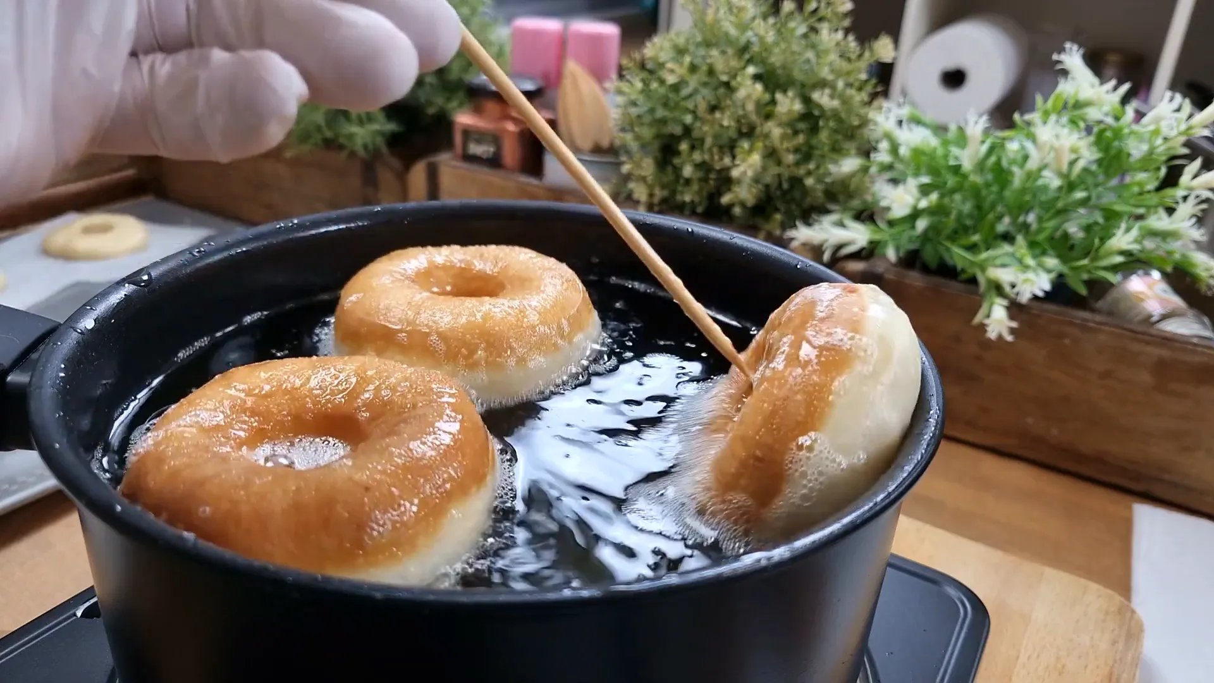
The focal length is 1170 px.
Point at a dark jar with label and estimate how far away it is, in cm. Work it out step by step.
Position in the image: (499, 129)
Edge pixels: (476, 77), (518, 171)
Apparent size = sqrt((518 - 476)**2 + (171 - 77)**2) = 103 px
Physical size ~ 4.9 cm
Depth = focal length * physical size / apparent size = 1170 * 4.9 / 103 = 55.7 cm
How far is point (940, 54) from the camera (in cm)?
68.6
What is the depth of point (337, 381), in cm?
32.6
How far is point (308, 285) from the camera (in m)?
0.384
